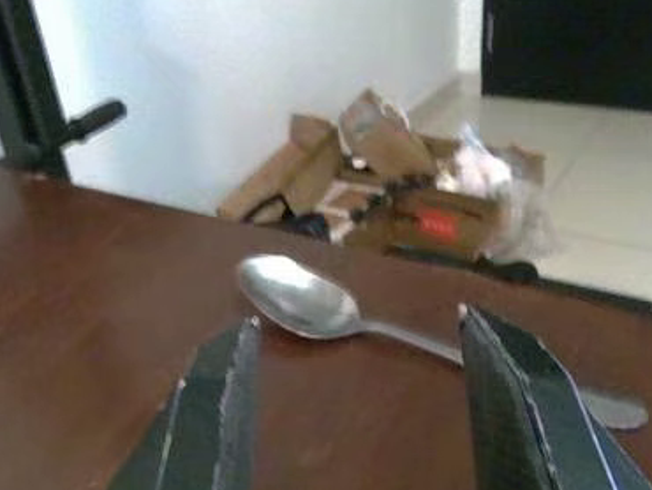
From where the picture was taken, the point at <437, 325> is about 34.2 centimeters away.
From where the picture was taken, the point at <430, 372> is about 31.3 centimeters away.
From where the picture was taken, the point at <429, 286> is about 37.2 centimeters away.
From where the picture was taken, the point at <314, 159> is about 145.7 centimeters away.
